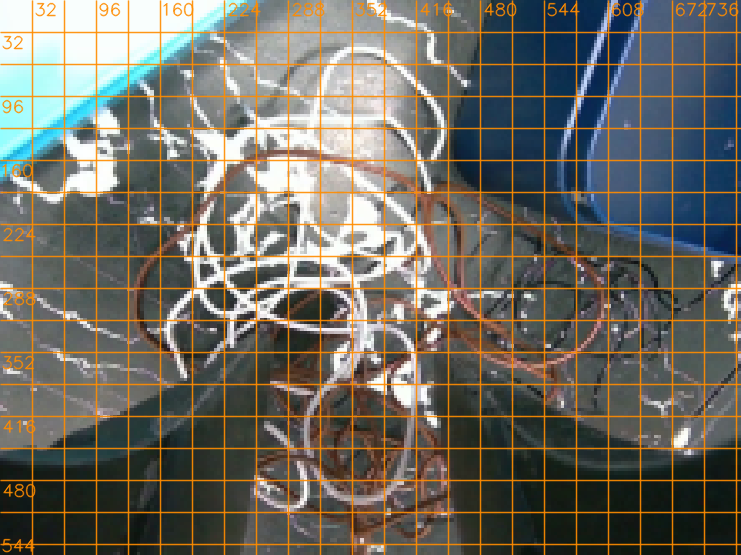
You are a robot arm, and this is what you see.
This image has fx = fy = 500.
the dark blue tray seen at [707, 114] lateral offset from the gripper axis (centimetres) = 15 to the right
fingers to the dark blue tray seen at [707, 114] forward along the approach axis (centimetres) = 11
